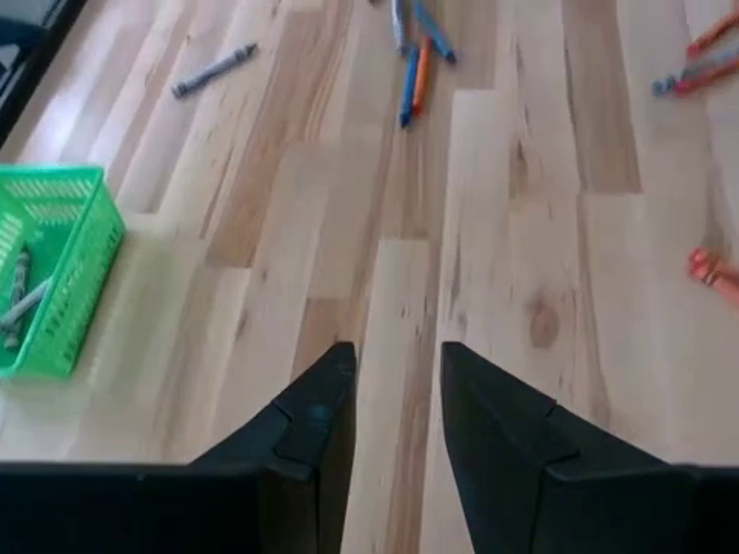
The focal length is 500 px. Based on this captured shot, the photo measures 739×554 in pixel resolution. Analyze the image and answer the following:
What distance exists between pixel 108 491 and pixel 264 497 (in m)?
0.011

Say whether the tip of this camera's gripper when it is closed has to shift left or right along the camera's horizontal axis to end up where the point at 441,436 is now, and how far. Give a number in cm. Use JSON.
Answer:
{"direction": "right", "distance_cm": 3.3}

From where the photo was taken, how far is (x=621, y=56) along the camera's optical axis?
1.324 feet

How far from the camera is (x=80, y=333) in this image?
1.107 feet

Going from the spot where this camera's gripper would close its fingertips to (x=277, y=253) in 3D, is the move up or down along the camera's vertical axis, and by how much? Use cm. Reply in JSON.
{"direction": "up", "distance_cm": 3.7}

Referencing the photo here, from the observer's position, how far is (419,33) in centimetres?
44.8

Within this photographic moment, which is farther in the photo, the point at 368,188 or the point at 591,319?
the point at 368,188

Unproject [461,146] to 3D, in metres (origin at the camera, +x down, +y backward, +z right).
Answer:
(-0.099, -0.381, 0.069)

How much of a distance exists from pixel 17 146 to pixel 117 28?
0.166 metres

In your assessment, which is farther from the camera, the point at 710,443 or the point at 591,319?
the point at 591,319

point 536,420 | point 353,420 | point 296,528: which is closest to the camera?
point 296,528

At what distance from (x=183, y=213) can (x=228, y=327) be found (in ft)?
0.361

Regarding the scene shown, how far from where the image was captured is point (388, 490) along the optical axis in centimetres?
27.5

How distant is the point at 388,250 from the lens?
0.347 metres

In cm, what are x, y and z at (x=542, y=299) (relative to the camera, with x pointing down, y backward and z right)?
(1.4, -31.6, 10.9)

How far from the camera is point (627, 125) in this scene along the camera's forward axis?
37.0 cm

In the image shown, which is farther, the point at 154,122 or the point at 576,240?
the point at 154,122

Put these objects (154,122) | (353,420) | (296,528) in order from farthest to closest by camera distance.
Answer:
(154,122), (353,420), (296,528)

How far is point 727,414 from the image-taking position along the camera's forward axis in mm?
271

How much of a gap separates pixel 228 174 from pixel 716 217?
348mm

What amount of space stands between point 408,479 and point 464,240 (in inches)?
6.22

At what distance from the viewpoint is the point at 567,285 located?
1.043 ft

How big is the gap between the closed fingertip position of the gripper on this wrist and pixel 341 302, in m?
0.224

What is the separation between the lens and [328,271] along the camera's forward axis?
13.56 inches

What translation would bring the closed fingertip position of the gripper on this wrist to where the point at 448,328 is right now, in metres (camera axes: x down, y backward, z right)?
(0.012, -0.205, 0.042)

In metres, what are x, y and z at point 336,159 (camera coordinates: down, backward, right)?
(-0.092, -0.391, -0.026)

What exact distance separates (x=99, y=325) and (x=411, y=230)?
0.231m
